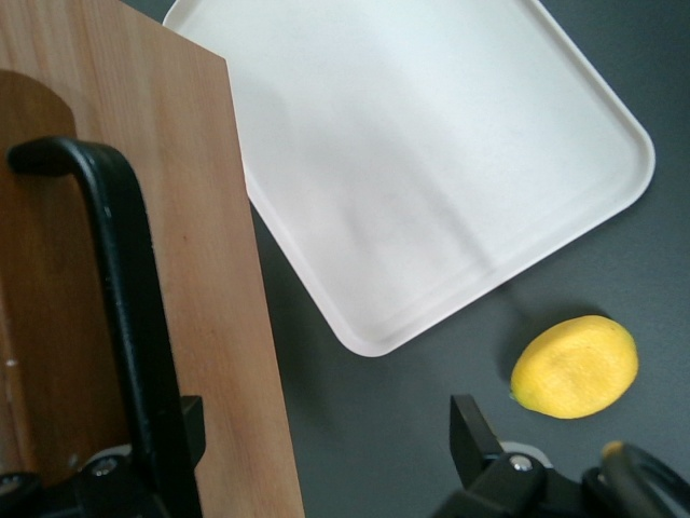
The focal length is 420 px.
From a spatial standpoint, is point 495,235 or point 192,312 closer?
point 192,312

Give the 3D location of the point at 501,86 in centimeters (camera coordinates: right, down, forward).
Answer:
(11.1, -12.7, 30.3)

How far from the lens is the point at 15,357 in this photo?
0.110 metres

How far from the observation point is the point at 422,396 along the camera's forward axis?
13.94 inches

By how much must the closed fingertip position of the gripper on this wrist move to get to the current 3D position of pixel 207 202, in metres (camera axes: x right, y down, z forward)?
(-0.056, -0.080, 0.037)

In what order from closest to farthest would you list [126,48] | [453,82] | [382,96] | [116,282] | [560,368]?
1. [116,282]
2. [126,48]
3. [560,368]
4. [453,82]
5. [382,96]

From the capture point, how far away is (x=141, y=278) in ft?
0.350

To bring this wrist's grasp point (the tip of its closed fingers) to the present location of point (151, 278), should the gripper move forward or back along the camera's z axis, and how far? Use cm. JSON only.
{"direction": "back", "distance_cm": 4.5}

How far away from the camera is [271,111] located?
14.93 inches

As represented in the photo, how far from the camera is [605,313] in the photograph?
294 millimetres

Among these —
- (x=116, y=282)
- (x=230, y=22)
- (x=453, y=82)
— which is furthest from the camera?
(x=230, y=22)

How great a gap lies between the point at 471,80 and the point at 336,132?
115mm

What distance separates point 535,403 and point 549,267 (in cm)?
9.8

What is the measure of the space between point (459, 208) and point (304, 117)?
6.25 inches

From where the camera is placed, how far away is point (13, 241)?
0.114 meters

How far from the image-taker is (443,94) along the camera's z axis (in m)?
0.320

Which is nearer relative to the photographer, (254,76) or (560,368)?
(560,368)

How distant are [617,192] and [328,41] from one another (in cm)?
25.5

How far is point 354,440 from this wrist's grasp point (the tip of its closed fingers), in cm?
25.8

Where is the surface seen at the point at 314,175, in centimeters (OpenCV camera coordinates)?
(-3.2, -7.5, 37.0)

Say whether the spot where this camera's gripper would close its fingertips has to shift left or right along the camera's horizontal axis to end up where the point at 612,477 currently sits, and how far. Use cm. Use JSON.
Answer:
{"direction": "right", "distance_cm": 6.6}

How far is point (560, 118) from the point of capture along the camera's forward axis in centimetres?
29.1

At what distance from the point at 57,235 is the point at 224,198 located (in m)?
0.087

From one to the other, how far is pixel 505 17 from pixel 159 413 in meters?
0.329

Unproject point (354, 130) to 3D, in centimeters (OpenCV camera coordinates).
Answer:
(0.3, -10.9, 35.1)

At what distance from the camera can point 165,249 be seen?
0.164m

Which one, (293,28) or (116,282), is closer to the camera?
(116,282)
